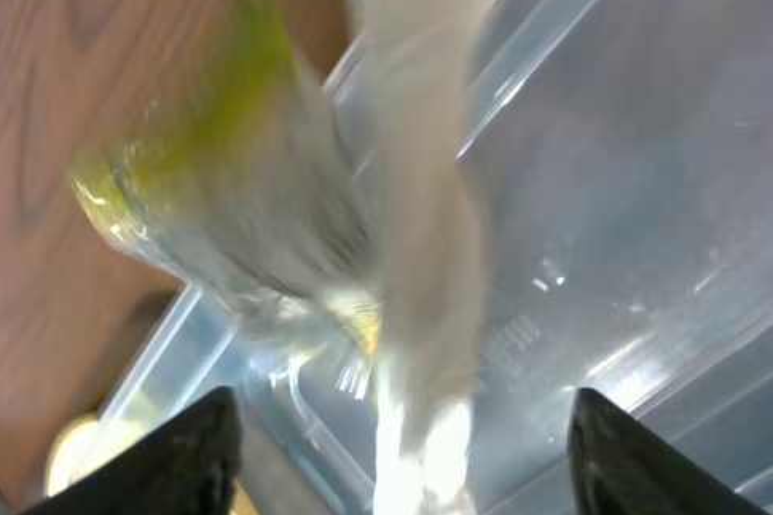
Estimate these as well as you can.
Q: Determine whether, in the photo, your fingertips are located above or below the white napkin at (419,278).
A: below
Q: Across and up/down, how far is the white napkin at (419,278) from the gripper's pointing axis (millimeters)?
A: right by 8 mm and down by 31 mm
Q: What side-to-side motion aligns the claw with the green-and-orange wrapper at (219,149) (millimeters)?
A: left by 90 mm
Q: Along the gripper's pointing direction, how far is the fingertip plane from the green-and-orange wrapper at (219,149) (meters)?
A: approximately 0.179 m
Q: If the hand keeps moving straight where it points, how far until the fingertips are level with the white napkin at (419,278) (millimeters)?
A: approximately 118 mm
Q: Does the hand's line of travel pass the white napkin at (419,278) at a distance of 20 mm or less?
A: nope
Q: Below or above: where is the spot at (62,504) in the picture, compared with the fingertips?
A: below
